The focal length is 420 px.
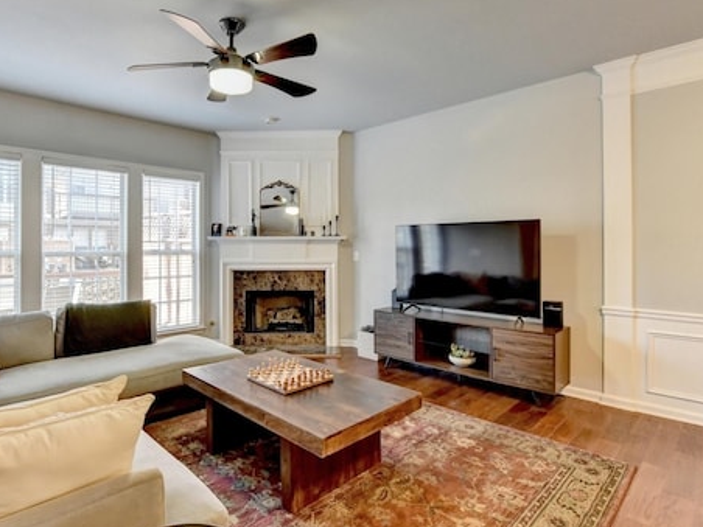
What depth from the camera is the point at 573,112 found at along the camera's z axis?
3485mm

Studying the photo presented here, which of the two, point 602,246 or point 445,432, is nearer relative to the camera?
point 445,432

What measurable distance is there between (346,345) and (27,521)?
4262mm

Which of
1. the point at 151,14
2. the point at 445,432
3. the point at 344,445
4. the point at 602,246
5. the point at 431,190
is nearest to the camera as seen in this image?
the point at 344,445

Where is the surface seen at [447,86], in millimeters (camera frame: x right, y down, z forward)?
(845, -1578, 3669)

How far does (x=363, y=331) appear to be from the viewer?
4.80m

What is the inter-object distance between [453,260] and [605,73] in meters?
1.92

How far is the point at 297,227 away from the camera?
5.07 m

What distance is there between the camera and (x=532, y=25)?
2.64 m

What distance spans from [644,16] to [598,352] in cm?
243

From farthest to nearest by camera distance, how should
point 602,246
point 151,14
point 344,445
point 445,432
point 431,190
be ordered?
1. point 431,190
2. point 602,246
3. point 445,432
4. point 151,14
5. point 344,445

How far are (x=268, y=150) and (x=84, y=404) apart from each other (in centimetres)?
412

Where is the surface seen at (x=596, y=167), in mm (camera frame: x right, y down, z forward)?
(1985, -789, 3409)

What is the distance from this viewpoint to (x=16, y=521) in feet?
3.36

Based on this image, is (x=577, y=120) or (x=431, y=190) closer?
(x=577, y=120)

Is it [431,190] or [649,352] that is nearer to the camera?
[649,352]

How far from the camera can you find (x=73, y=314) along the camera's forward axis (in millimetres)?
3339

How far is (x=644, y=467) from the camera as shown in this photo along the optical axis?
249 centimetres

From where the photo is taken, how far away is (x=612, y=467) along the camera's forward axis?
246 cm

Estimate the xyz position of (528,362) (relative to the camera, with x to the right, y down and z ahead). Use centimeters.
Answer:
(140, 78, 338)

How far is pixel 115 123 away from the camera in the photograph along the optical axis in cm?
438

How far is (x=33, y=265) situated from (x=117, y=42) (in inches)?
92.6

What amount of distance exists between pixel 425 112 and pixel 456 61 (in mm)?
1270
